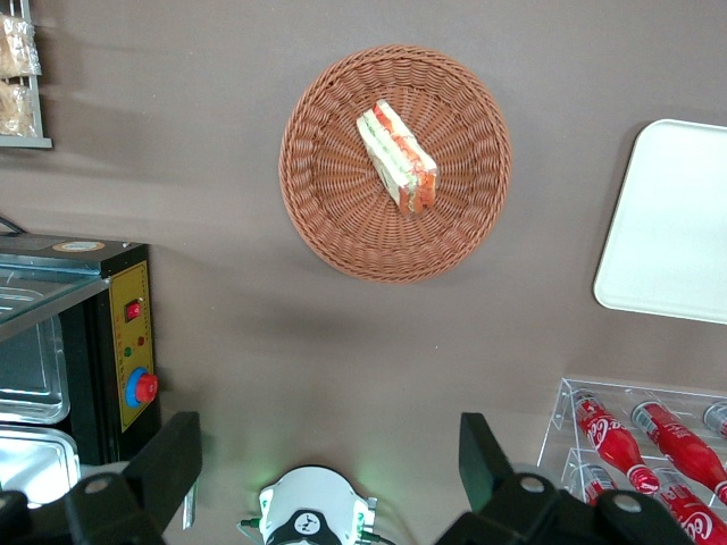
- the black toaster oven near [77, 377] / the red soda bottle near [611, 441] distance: 27.8 inches
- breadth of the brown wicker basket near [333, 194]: 11.3 inches
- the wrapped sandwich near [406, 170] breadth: 2.3 inches
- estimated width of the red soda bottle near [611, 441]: 1.9 inches
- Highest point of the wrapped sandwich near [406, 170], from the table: 5.2 inches
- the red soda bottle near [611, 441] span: 6.1 inches
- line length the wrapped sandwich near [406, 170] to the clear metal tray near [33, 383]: 23.1 inches
